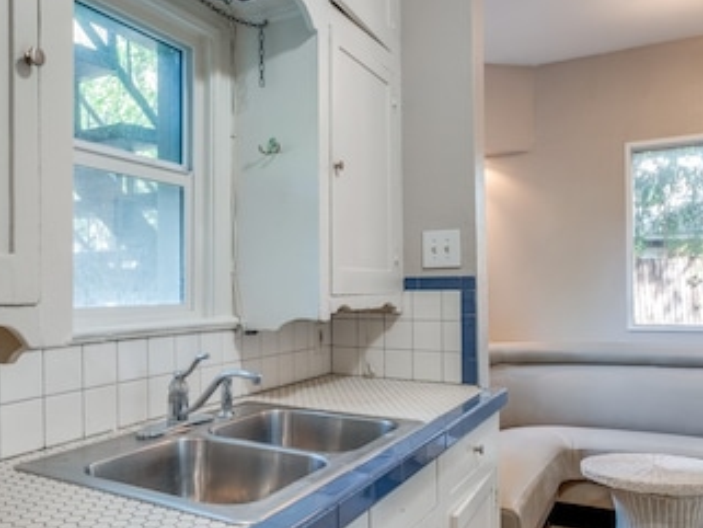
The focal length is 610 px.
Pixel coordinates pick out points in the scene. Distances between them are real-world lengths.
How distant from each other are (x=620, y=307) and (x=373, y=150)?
250cm

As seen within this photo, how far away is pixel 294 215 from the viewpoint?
174 centimetres

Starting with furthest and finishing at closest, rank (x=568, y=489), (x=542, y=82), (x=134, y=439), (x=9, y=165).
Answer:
(x=542, y=82)
(x=568, y=489)
(x=134, y=439)
(x=9, y=165)

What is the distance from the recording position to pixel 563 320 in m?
4.08

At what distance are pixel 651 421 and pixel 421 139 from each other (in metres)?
2.26

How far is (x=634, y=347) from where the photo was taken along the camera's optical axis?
12.3ft

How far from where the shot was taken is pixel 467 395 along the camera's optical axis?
1950mm

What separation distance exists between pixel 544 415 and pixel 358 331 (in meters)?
1.88

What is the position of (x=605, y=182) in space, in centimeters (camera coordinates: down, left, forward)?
(-48, -148, 404)

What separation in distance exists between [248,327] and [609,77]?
124 inches

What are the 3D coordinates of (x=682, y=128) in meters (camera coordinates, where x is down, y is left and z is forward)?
(-0.76, -1.82, 3.88)

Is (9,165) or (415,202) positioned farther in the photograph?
(415,202)

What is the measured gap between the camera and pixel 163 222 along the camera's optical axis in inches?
65.0

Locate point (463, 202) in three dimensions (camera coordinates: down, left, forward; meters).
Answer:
(-0.21, -0.36, 2.21)

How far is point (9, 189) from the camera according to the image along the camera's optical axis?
759mm

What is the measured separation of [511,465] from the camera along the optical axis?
2.75 meters

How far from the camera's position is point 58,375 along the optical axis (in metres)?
1.20

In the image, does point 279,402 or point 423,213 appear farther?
point 423,213

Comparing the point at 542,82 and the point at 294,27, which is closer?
the point at 294,27

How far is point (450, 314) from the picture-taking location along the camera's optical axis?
2.19 meters

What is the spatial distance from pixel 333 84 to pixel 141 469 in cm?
119

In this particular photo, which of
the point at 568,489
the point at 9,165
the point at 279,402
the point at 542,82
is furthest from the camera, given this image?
the point at 542,82

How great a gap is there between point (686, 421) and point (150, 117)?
3.20m
